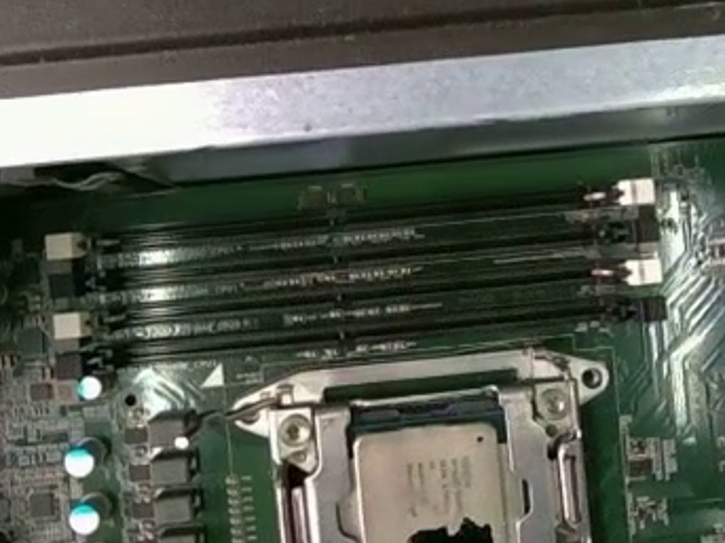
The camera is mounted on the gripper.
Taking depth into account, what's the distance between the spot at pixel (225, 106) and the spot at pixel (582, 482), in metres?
0.179 metres.
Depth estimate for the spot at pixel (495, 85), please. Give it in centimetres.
8.1 centimetres.
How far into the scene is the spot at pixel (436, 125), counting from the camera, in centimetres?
8.1 centimetres.
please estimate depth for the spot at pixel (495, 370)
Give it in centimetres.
23.0 centimetres.
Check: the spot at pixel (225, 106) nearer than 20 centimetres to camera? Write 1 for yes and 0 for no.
1
